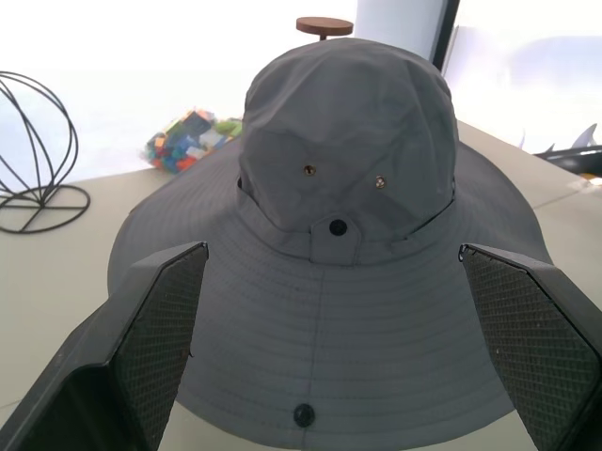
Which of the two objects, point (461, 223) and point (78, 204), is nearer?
point (461, 223)

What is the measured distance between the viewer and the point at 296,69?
20.0 centimetres

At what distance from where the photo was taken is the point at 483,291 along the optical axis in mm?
94

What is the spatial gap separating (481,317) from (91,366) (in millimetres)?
87

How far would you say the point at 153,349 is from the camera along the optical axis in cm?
7.0

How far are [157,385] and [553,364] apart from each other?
0.246 ft

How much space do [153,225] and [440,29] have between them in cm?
98.4

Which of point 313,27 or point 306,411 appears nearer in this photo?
point 306,411

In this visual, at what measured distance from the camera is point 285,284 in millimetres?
191

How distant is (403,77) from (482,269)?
0.122 m

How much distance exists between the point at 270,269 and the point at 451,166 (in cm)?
11.0

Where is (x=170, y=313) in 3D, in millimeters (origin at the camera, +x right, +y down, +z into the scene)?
(-27, 18, 78)

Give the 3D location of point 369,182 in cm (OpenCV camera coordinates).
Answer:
(3.4, -2.2, 18.2)

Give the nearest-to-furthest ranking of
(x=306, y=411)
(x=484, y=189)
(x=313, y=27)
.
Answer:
(x=306, y=411)
(x=484, y=189)
(x=313, y=27)

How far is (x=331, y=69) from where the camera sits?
187mm

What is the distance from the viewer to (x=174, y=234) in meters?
0.210

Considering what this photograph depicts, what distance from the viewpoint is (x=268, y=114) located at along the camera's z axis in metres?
0.196

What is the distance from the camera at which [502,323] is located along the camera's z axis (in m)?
0.085

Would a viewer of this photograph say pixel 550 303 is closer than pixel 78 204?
Yes

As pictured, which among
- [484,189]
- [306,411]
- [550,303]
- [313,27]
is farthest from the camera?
[313,27]

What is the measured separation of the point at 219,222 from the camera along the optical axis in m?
0.213

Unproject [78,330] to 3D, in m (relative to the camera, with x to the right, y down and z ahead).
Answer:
(-0.039, 0.018, 0.065)

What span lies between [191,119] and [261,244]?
0.472m
